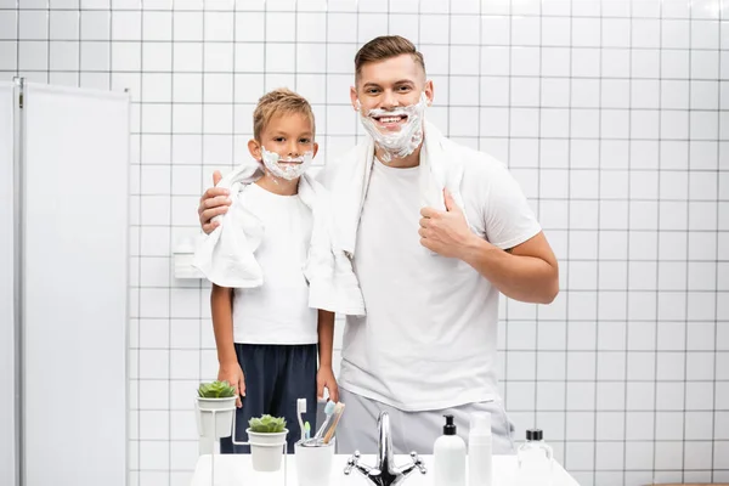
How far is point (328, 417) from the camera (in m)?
1.76
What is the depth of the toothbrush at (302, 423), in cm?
172.1
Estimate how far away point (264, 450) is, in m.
1.81
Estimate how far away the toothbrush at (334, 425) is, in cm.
179.6
